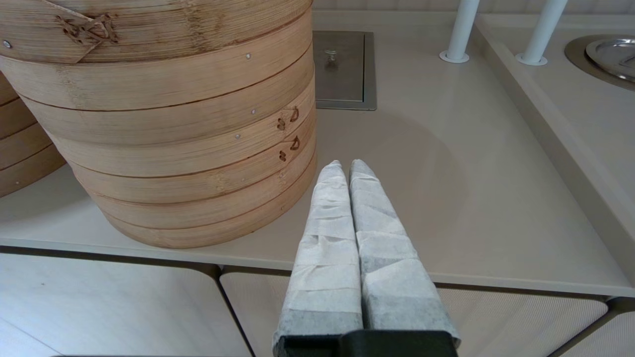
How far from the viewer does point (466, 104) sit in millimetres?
451

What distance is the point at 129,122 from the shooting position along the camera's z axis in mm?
212

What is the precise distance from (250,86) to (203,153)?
0.206 feet

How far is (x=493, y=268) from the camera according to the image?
28.6cm

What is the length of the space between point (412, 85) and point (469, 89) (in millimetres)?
83

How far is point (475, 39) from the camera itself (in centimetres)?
58.6

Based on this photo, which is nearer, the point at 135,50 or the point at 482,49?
the point at 135,50

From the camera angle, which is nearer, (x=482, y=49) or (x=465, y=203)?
(x=465, y=203)

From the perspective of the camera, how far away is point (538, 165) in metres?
0.366

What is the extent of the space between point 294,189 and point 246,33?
16.5 cm

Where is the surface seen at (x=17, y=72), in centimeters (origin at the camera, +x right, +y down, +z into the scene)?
(-19.5, -6.9, 20.4)

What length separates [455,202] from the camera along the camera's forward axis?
1.111 feet

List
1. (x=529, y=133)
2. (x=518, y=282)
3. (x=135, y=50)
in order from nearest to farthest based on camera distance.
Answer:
(x=135, y=50) < (x=518, y=282) < (x=529, y=133)

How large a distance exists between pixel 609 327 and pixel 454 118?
276 mm

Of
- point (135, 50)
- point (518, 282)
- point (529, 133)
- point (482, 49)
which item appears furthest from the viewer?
point (482, 49)

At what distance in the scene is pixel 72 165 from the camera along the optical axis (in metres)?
0.266

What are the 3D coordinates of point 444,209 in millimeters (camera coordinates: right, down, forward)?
(131, 31, 334)

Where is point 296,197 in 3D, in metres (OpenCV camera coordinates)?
(-0.024, 0.019, 0.341)

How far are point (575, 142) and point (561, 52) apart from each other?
0.968ft

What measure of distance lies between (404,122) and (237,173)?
0.257m

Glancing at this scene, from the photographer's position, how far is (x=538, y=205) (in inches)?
13.00

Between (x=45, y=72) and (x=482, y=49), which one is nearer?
(x=45, y=72)

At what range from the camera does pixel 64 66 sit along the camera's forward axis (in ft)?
0.617
